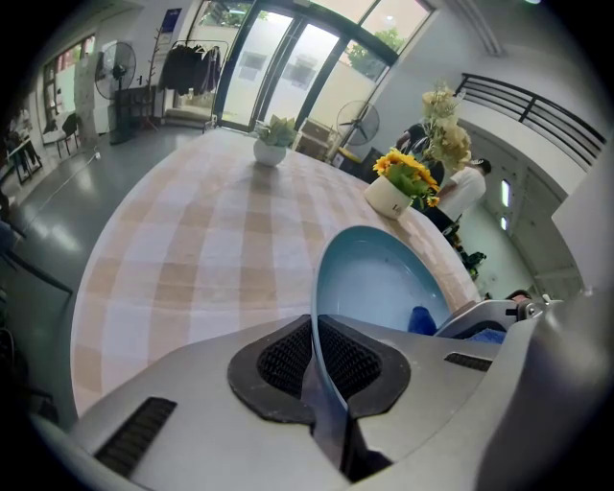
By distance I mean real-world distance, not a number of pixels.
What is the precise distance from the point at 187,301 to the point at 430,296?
0.297 m

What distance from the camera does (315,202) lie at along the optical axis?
24.3 cm

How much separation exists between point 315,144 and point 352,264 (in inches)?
93.18

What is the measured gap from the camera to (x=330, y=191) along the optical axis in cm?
30.4

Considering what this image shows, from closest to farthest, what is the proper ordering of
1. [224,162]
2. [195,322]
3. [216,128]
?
[195,322] < [224,162] < [216,128]

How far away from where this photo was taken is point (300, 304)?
0.402ft

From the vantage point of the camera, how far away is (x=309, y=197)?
0.247 meters

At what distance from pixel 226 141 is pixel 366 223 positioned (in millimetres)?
345

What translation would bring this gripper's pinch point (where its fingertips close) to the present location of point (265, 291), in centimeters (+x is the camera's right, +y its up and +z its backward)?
(-4.7, 1.4, -0.6)

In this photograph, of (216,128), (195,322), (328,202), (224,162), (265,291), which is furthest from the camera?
(216,128)

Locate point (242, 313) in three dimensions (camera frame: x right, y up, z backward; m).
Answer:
(-0.051, -0.051, -0.096)

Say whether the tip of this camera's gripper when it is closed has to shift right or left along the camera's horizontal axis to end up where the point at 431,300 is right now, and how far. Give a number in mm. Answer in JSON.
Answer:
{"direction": "right", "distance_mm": 178}

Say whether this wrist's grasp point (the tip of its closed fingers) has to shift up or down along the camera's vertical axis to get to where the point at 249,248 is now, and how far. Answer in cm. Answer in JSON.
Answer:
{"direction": "up", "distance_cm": 4.9}

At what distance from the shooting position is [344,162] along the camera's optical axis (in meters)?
2.166

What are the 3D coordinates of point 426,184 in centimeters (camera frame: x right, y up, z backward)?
(29.3, 15.2, -29.9)

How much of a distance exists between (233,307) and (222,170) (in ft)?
0.639

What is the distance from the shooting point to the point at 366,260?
18.6 cm

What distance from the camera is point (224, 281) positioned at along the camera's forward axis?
10.5 centimetres

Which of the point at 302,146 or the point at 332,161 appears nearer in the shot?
the point at 302,146

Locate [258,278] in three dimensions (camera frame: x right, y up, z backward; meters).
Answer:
(-0.046, -0.030, -0.120)

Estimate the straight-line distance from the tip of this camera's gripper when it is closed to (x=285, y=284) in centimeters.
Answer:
4.0

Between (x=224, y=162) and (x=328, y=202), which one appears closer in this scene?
(x=224, y=162)

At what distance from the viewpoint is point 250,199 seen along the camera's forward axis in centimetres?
17.5

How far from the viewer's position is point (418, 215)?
26.59 inches

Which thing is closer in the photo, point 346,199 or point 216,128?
point 346,199

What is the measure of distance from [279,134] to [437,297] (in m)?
0.363

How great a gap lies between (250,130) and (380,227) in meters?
3.166
